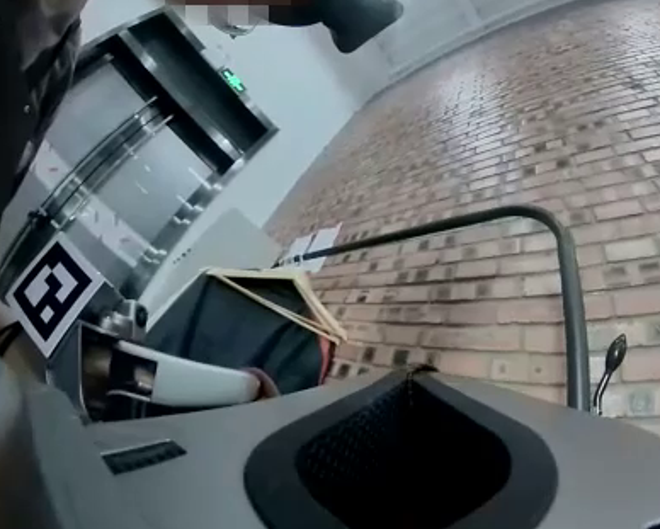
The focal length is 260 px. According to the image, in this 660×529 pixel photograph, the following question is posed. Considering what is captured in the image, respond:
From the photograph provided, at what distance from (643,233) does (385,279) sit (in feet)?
2.356

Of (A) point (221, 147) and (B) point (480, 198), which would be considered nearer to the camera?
(B) point (480, 198)

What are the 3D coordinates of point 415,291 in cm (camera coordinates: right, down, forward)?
(23.7, 8.0, 69.2)

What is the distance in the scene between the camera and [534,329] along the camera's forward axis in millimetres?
388

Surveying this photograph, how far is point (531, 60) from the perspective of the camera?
964mm

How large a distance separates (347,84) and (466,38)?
192.6cm

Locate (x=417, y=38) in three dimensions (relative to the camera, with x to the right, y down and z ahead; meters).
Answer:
(1.103, -3.520, 2.939)

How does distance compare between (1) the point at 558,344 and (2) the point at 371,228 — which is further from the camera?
(2) the point at 371,228

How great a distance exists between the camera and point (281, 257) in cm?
164.6

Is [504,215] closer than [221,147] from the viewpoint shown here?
Yes

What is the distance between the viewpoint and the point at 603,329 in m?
0.280

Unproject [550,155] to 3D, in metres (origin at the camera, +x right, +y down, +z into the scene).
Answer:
(0.666, -0.342, 0.552)

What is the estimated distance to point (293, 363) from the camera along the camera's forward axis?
0.734 m

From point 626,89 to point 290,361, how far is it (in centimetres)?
151.4

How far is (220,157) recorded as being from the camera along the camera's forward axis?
2446 mm

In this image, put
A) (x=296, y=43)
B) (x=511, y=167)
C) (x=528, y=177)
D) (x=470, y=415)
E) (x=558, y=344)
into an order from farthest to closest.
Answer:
(x=296, y=43), (x=511, y=167), (x=528, y=177), (x=558, y=344), (x=470, y=415)

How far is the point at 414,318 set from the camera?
25.25 inches

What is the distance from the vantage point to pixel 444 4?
2341 mm

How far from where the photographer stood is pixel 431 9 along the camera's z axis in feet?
8.195

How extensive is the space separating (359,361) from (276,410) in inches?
26.13

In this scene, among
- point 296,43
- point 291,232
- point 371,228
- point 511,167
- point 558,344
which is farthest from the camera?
point 296,43

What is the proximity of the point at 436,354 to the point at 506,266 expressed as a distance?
272mm

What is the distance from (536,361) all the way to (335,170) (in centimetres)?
192.8
